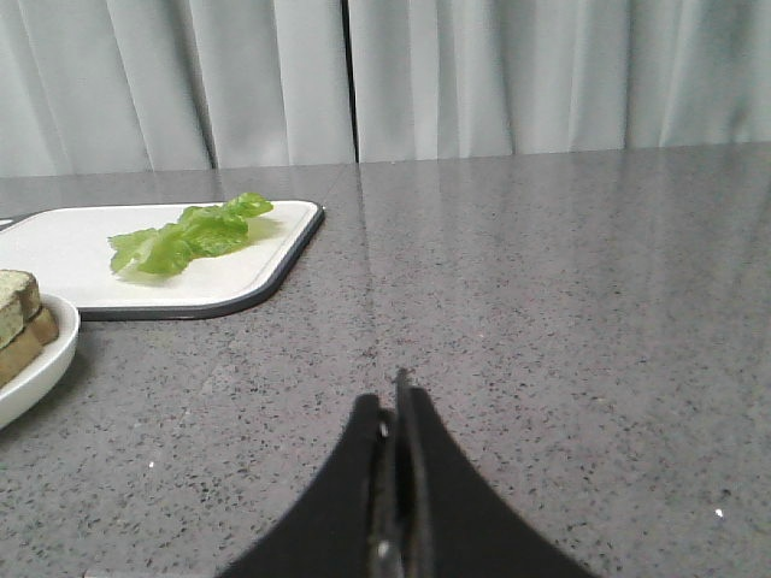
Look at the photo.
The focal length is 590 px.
- Along the gripper's pointing direction, how far is the fingertip plane from the board at x=182, y=283? In meters, please.
- Around 0.298m.
- Say whether the arm needs to shift left or right to align with the board at x=182, y=283.
- Left.
